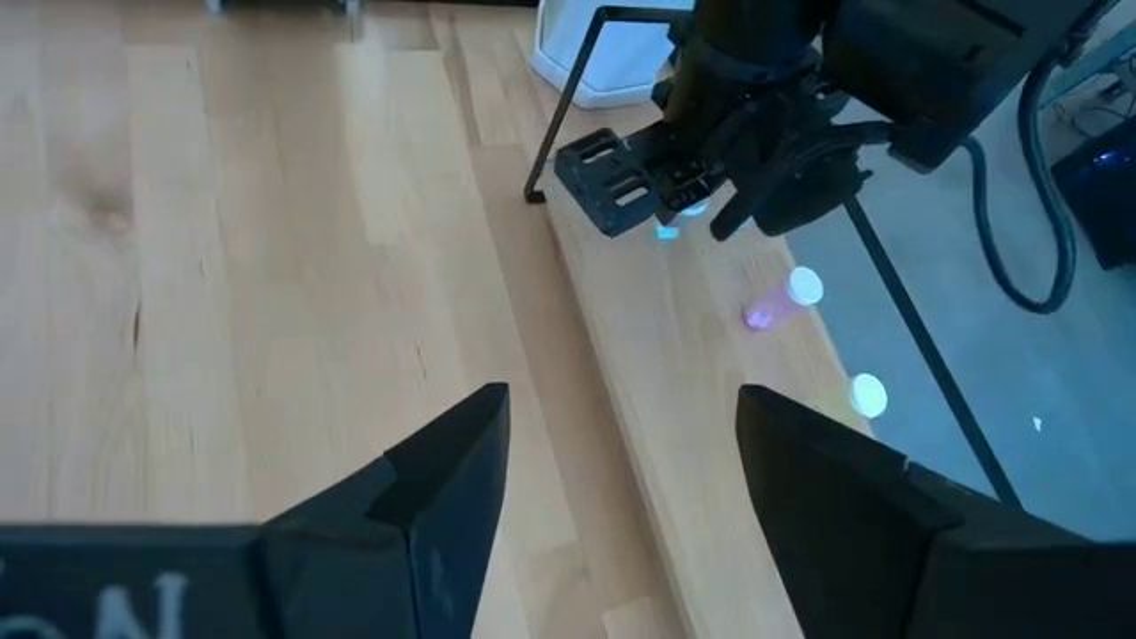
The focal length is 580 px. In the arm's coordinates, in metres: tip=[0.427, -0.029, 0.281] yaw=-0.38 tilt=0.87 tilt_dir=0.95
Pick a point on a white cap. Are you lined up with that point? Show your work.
White cap: pixel (865, 389)
Going straight down, the gripper lands at: (457, 545)
Offset right in the picture ≈ 0.241 m
Offset up in the picture ≈ 0.091 m
Picture right, in the arm's axes = (cos(yaw), sin(yaw)) = (cos(-0.38), sin(-0.38)) = (0.929, -0.371)
Picture up, in the arm's axes = (-sin(yaw), cos(yaw)) = (0.371, 0.929)
Move = offset right × picture right + offset up × picture up = 0.241 × (0.929, -0.371) + 0.091 × (0.371, 0.929) = (0.258, -0.005) m
Goal = tip + move = (0.427, -0.029) + (0.258, -0.005) = (0.685, -0.034) m
Length of the move = √(0.258² + (-0.005)²) = 0.258 m
Lined up (within 0.02 m)? 0.258 ≥ 0.02, so no
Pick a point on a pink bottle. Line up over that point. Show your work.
Pink bottle: pixel (790, 299)
Going straight down, the gripper lands at: (457, 545)
Offset right in the picture ≈ 0.201 m
Offset up in the picture ≈ 0.154 m
Picture right, in the arm's axes = (cos(yaw), sin(yaw)) = (cos(-0.38), sin(-0.38)) = (0.929, -0.371)
Picture up, in the arm's axes = (-sin(yaw), cos(yaw)) = (0.371, 0.929)
Move = offset right × picture right + offset up × picture up = 0.201 × (0.929, -0.371) + 0.154 × (0.371, 0.929) = (0.244, 0.068) m
Goal = tip + move = (0.427, -0.029) + (0.244, 0.068) = (0.671, 0.039) m
Length of the move = √(0.244² + 0.068²) = 0.253 m
Already lined up (within 0.02 m)? 0.253 ≥ 0.02, so no
